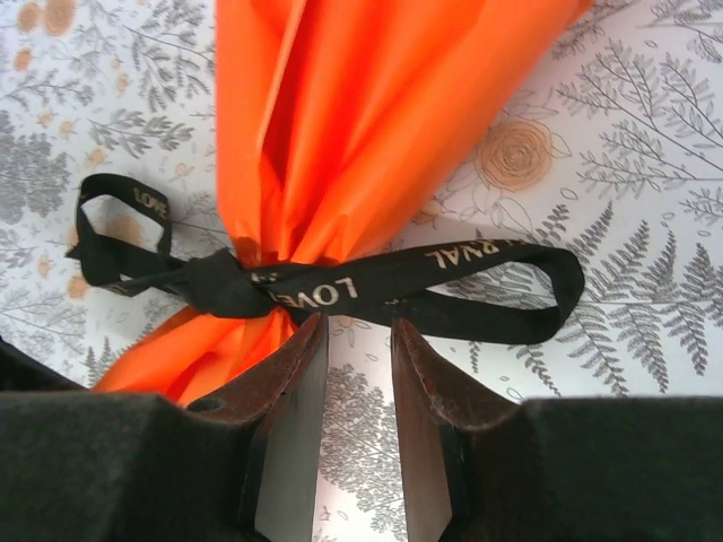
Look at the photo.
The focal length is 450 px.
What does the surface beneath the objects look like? The surface is white and printed with grey leafy plants and orange-tan round flowers.
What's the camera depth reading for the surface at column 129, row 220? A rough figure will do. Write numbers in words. thirty-four centimetres
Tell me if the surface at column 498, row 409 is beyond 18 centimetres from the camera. nope
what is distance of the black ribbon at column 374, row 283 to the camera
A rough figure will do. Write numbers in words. twenty-one centimetres
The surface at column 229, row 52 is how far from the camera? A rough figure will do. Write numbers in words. twenty-three centimetres
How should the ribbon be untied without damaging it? Loosen the knot gently
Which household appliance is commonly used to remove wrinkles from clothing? A clothes iron
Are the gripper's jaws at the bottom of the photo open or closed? Slightly open
